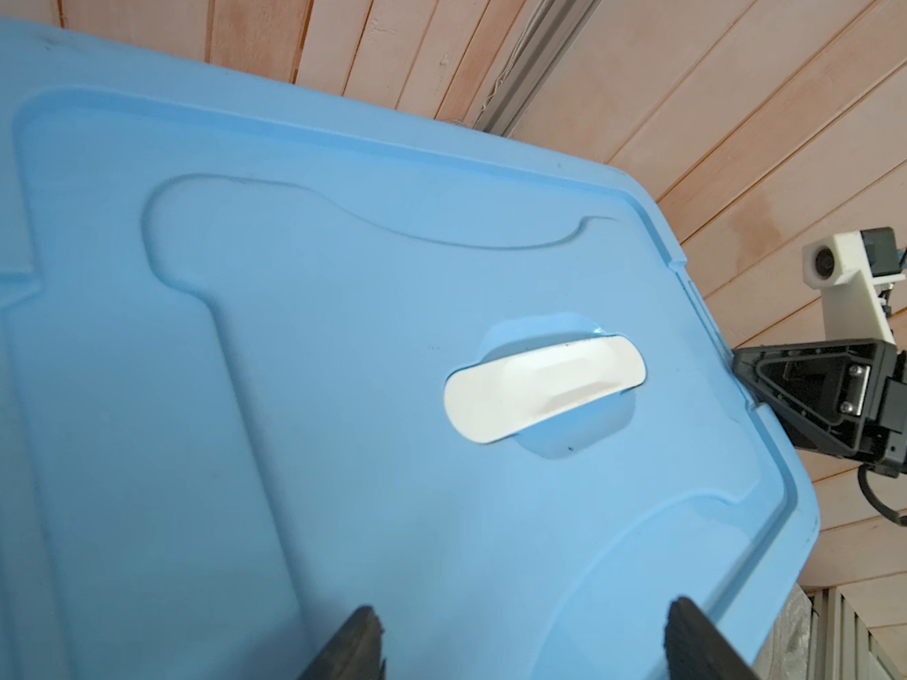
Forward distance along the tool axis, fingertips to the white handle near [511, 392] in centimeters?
~7.7 centimeters
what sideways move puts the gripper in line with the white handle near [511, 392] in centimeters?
left by 0.2 centimeters
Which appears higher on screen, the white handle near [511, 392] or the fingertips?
the white handle near [511, 392]
